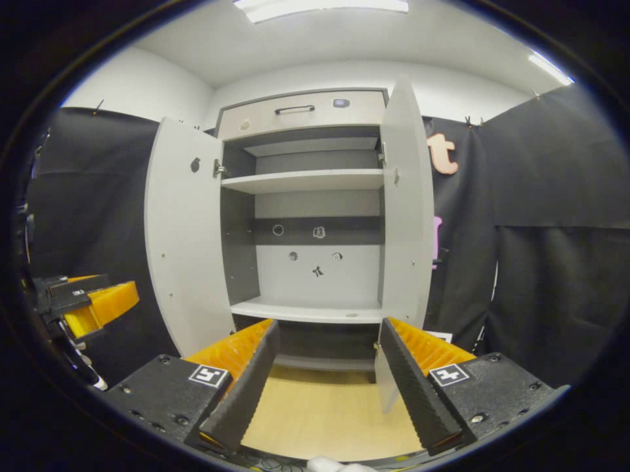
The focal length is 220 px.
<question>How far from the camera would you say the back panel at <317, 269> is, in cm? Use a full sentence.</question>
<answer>The z-distance from the camera to the back panel at <317, 269> is 88.2 cm.</answer>
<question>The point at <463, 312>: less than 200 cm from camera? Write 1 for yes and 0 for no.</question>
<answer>1</answer>
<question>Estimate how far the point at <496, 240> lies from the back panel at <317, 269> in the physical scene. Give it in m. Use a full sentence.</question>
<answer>The Euclidean distance from the back panel at <317, 269> to the point at <496, 240> measures 1.055 m.</answer>
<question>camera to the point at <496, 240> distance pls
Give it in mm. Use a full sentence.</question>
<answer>From the lens, the point at <496, 240> is about 896 mm away.</answer>
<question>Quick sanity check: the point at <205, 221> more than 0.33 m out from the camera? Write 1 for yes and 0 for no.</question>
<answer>1</answer>
